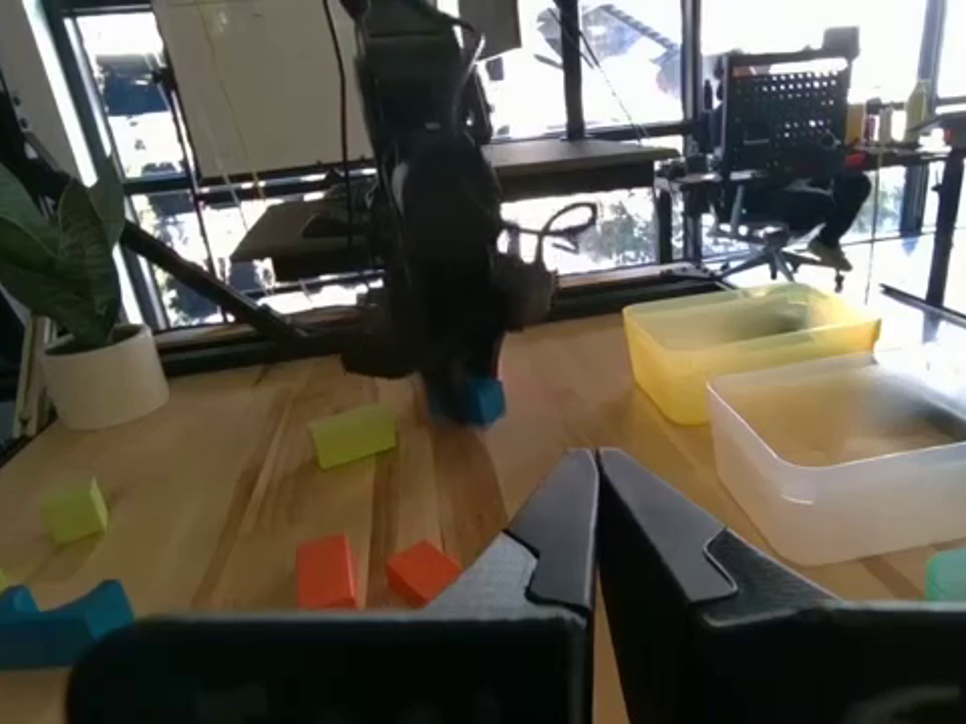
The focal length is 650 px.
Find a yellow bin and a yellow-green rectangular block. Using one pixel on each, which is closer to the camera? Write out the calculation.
Yellow bin: pixel (709, 328), depth: about 60.2 cm
Yellow-green rectangular block: pixel (73, 503), depth: about 43.4 cm
Comparison: 43.4 < 60.2
Answer: yellow-green rectangular block
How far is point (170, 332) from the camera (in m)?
0.782
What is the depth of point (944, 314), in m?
2.788
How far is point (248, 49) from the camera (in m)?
2.859
